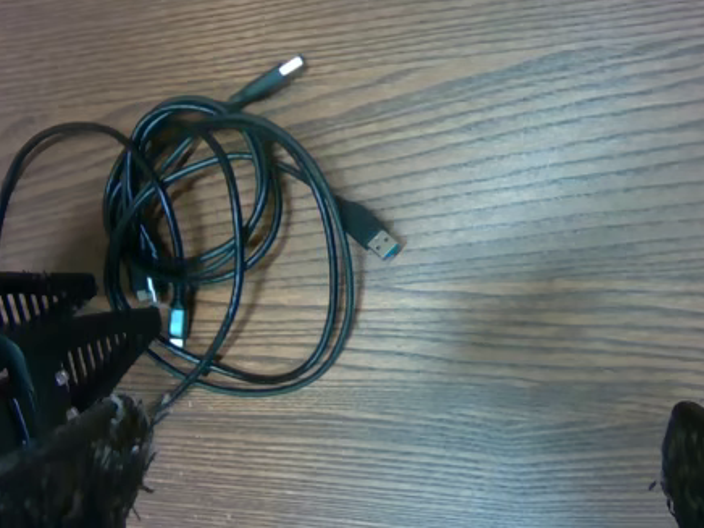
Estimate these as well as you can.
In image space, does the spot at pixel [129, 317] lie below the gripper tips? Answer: no
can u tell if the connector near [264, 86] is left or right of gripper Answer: left
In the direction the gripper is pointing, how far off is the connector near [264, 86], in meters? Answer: 0.240
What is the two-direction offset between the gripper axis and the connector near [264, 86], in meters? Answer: left: 0.089, up: 0.024
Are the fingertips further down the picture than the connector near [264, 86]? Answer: yes
